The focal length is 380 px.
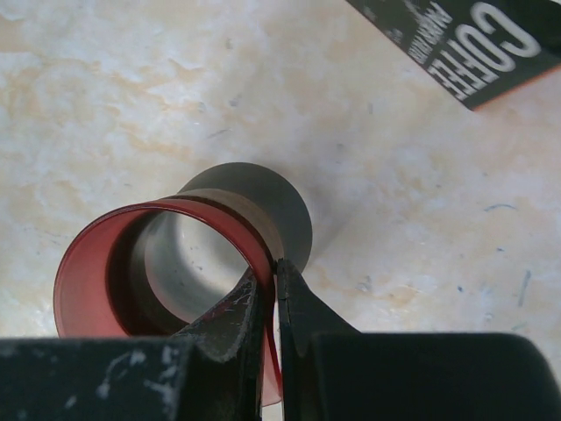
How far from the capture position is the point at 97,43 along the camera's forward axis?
10.93 inches

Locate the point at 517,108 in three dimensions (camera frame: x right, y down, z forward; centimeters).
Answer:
(14.7, -6.3, 23.2)

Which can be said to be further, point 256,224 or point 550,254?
point 550,254

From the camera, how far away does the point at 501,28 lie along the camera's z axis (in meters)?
0.135

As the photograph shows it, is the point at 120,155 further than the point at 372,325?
Yes

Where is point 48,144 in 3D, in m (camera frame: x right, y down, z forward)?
(-0.179, -0.051, 0.293)

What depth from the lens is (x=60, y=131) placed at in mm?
290

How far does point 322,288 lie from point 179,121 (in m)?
0.156

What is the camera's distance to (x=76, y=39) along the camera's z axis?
280 millimetres

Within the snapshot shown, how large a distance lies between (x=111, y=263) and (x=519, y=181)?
236 mm

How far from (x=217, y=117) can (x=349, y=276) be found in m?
0.143

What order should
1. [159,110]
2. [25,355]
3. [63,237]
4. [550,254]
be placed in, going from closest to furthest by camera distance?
[25,355] → [550,254] → [159,110] → [63,237]

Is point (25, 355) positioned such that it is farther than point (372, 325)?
No

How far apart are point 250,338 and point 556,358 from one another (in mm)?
257

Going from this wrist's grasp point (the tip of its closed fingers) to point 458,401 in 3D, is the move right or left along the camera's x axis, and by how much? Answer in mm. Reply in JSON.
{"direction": "right", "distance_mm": 16}

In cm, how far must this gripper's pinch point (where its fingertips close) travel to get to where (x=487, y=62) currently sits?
12.8

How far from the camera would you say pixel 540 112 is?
23.0 cm

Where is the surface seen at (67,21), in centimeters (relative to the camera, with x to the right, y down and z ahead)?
(-15.8, -14.0, 28.1)

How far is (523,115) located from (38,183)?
35.0 centimetres

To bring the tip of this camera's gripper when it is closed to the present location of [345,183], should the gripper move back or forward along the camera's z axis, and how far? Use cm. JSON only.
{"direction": "forward", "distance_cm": 10.6}

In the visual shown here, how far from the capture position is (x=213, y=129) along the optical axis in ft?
0.880

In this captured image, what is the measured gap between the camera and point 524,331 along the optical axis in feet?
0.797

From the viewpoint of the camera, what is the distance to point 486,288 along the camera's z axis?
0.245 m

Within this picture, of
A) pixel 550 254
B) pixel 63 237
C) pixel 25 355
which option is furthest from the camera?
pixel 63 237

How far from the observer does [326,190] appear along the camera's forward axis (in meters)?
0.258

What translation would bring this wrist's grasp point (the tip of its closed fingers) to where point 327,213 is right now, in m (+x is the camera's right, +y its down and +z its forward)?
(0.034, -0.019, 0.111)

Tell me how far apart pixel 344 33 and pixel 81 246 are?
8.16 inches
